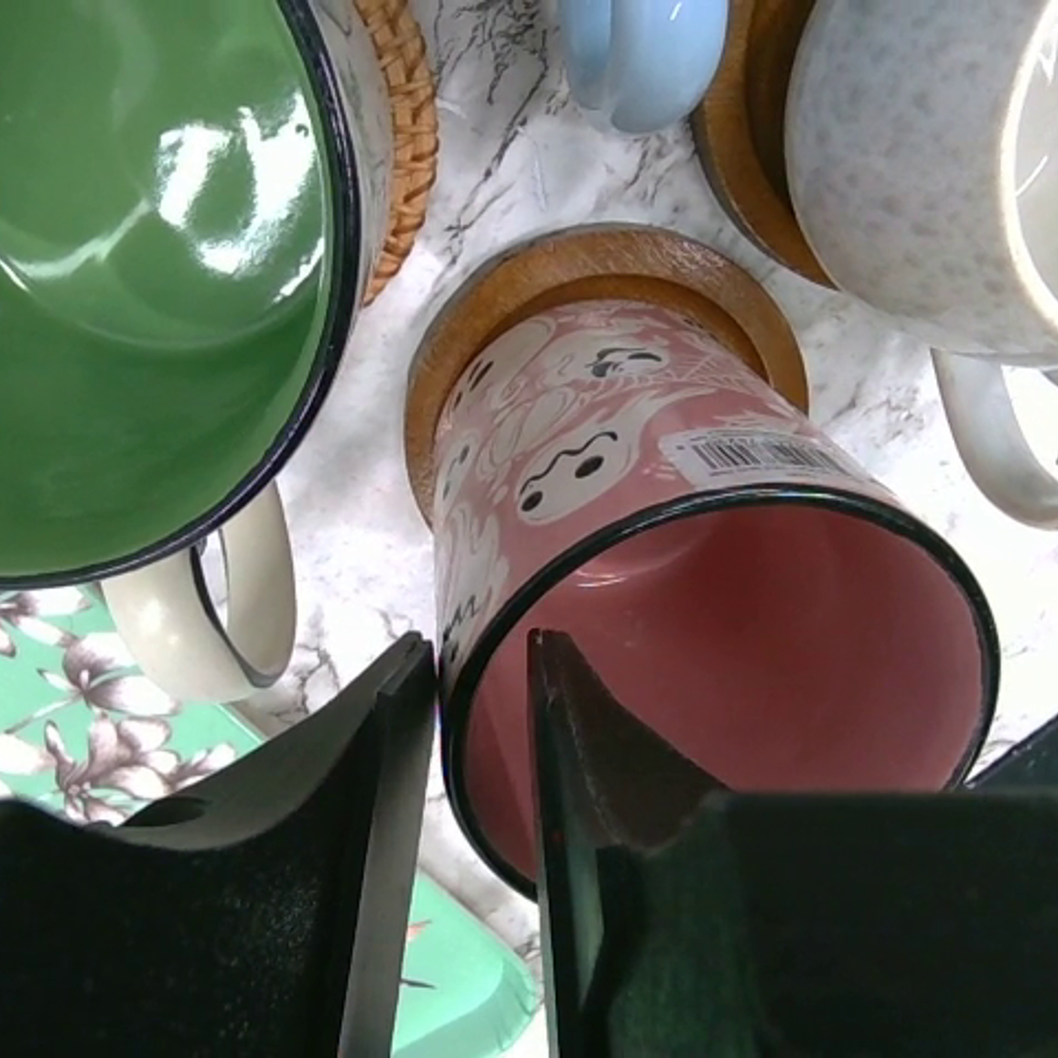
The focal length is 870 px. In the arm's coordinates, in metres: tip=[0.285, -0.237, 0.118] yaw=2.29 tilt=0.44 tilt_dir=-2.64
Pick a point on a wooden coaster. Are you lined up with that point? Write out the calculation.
Wooden coaster: at (624, 263)
Where the gripper would land: (479, 647)
Offset right in the image ≈ 0.042 m
Offset up in the image ≈ 0.051 m
Image right, in the arm's axes = (cos(yaw), sin(yaw)) = (cos(2.29), sin(2.29)) = (-0.659, 0.752)
Image up, in the arm's axes = (-sin(yaw), cos(yaw)) = (-0.752, -0.659)
Move = offset right × image right + offset up × image up = 0.042 × (-0.659, 0.752) + 0.051 × (-0.752, -0.659) = (-0.066, -0.002) m
Target = tip + move = (0.285, -0.237) + (-0.066, -0.002) = (0.219, -0.239) m
Distance to move = √((-0.066)² + (-0.002)²) = 0.066 m
Lined up (within 0.02 m)? 0.066 ≥ 0.02, so no
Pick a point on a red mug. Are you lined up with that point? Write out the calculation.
Red mug: at (633, 501)
Where the gripper would land: (479, 647)
Offset right in the image ≈ 0.020 m
Offset up in the image ≈ 0.034 m
Image right, in the arm's axes = (cos(yaw), sin(yaw)) = (cos(2.29), sin(2.29)) = (-0.659, 0.752)
Image up, in the arm's axes = (-sin(yaw), cos(yaw)) = (-0.752, -0.659)
Move = offset right × image right + offset up × image up = 0.020 × (-0.659, 0.752) + 0.034 × (-0.752, -0.659) = (-0.039, -0.007) m
Target = tip + move = (0.285, -0.237) + (-0.039, -0.007) = (0.246, -0.244) m
Distance to move = √((-0.039)² + (-0.007)²) = 0.040 m
Lined up (within 0.02 m)? 0.040 ≥ 0.02, so no
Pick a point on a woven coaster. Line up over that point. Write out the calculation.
Woven coaster: at (397, 38)
Where the gripper would land: (479, 647)
Offset right in the image ≈ -0.010 m
Offset up in the image ≈ 0.099 m
Image right, in the arm's axes = (cos(yaw), sin(yaw)) = (cos(2.29), sin(2.29)) = (-0.659, 0.752)
Image up, in the arm's axes = (-sin(yaw), cos(yaw)) = (-0.752, -0.659)
Move = offset right × image right + offset up × image up = -0.010 × (-0.659, 0.752) + 0.099 × (-0.752, -0.659) = (-0.068, -0.073) m
Target = tip + move = (0.285, -0.237) + (-0.068, -0.073) = (0.217, -0.310) m
Distance to move = √((-0.068)² + (-0.073)²) = 0.100 m
Lined up to begin with (within 0.02 m)? 0.100 ≥ 0.02, so no
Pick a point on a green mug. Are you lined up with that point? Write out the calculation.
Green mug: at (100, 214)
Where the gripper would land: (479, 647)
Offset right in the image ≈ -0.077 m
Offset up in the image ≈ 0.065 m
Image right, in the arm's axes = (cos(yaw), sin(yaw)) = (cos(2.29), sin(2.29)) = (-0.659, 0.752)
Image up, in the arm's axes = (-sin(yaw), cos(yaw)) = (-0.752, -0.659)
Move = offset right × image right + offset up × image up = -0.077 × (-0.659, 0.752) + 0.065 × (-0.752, -0.659) = (0.002, -0.101) m
Target = tip + move = (0.285, -0.237) + (0.002, -0.101) = (0.287, -0.338) m
Distance to move = √(0.002² + (-0.101)²) = 0.101 m
Lined up (within 0.02 m)? 0.101 ≥ 0.02, so no
